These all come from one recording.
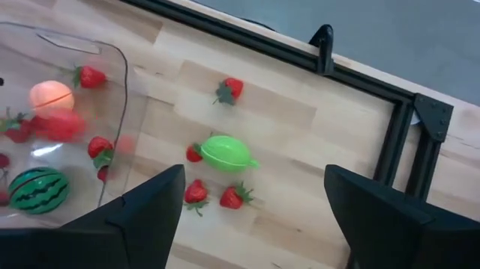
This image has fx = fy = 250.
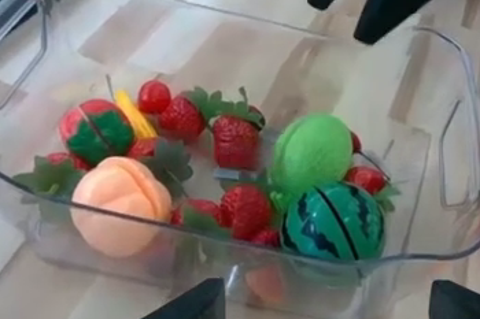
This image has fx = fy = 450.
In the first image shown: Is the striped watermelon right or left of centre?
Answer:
left
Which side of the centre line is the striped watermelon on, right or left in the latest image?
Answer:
right
